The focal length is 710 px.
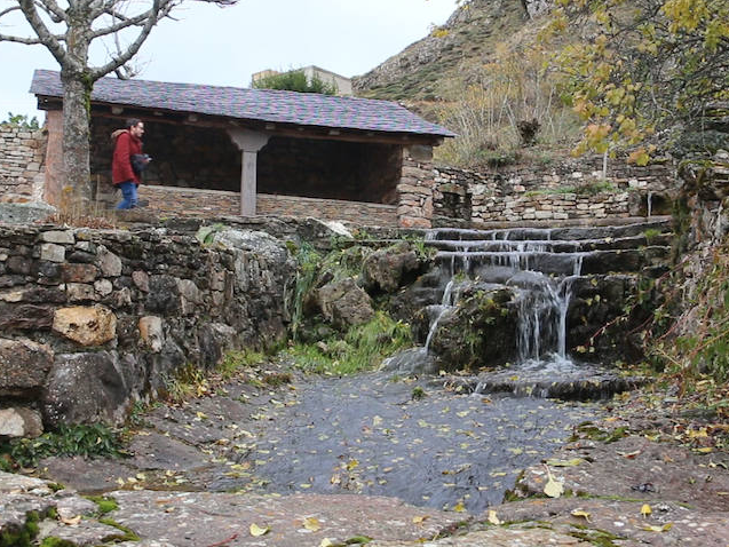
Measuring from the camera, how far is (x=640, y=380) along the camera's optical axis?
6.13 meters

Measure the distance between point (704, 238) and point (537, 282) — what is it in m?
2.21

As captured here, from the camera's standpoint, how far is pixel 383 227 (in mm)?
12602

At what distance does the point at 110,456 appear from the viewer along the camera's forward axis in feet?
13.6

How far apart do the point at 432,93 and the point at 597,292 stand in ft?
68.2

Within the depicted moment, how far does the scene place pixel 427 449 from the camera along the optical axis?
478 cm

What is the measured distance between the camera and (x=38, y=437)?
4.03 meters

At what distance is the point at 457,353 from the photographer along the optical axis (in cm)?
738

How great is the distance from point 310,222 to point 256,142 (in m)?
3.62

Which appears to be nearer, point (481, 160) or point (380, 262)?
point (380, 262)

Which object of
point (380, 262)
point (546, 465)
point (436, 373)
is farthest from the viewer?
point (380, 262)

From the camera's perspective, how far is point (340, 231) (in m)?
10.6

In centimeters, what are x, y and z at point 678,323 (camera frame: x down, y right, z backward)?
(33, 211, -475)

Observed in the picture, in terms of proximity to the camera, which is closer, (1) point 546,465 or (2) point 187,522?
(2) point 187,522

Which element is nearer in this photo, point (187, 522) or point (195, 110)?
point (187, 522)

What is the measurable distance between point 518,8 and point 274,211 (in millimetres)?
21185

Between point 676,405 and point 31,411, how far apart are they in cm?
404

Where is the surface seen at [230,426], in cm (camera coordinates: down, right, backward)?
(115, -101, -536)

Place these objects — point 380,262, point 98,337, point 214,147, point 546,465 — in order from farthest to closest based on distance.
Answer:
point 214,147, point 380,262, point 98,337, point 546,465

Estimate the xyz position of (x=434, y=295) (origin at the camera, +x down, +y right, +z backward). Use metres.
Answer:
(0.28, 0.86, -8.77)

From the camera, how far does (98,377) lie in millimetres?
4437

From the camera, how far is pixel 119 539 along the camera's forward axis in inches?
87.2

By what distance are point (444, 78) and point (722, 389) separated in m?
25.0
